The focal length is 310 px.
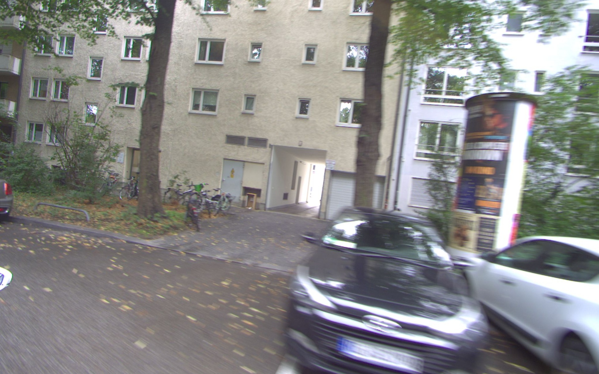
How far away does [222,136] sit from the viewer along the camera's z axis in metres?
17.2

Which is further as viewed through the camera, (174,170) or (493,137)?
(174,170)

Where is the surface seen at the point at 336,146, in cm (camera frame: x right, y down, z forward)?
(182, -240, 1587)

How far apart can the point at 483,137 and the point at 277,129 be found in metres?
11.3

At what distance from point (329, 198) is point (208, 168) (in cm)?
700

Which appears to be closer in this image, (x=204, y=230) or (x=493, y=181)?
(x=493, y=181)

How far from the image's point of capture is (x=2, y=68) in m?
19.8

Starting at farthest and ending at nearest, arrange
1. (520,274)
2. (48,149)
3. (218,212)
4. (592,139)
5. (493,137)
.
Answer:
(48,149), (218,212), (592,139), (493,137), (520,274)

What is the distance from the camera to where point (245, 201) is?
17.2 m

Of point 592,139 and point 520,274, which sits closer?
point 520,274

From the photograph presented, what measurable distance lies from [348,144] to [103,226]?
11.4 meters

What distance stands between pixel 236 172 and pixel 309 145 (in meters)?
4.31

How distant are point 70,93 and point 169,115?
7283mm

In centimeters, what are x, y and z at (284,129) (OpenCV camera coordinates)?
(-87, -341, 1649)

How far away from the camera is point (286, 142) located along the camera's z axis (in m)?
16.4

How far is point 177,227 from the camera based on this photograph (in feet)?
28.4

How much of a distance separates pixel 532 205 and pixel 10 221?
1414cm

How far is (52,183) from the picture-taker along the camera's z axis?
13.3m

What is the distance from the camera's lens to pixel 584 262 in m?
3.31

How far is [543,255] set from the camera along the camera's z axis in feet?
11.7

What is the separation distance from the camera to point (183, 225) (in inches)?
361

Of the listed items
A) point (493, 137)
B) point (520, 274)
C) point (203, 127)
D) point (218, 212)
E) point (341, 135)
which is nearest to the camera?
point (520, 274)

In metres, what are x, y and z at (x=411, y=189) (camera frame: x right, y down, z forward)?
(5.42, -0.26, 15.12)
